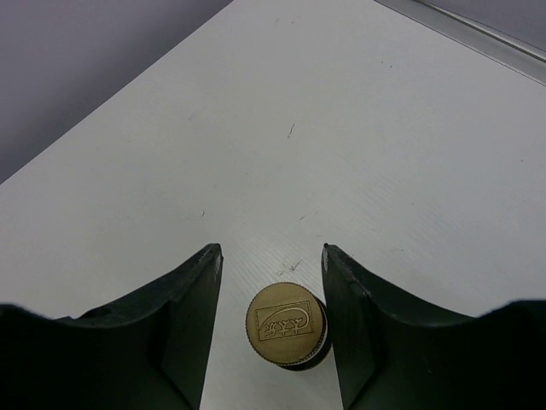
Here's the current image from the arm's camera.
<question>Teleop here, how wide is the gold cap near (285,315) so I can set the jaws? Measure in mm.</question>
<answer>27</answer>
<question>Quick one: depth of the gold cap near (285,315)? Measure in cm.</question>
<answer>11.2</answer>
